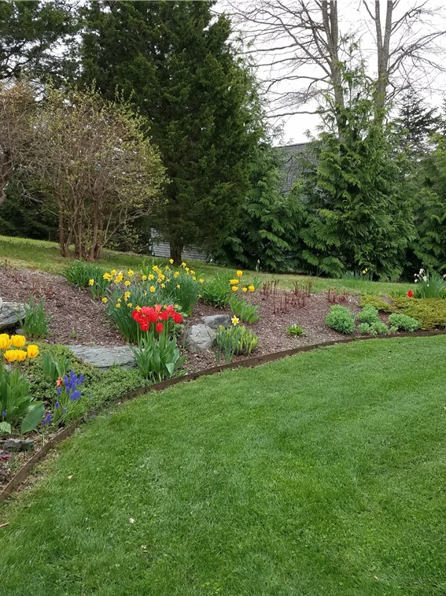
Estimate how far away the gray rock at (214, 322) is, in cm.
590.0
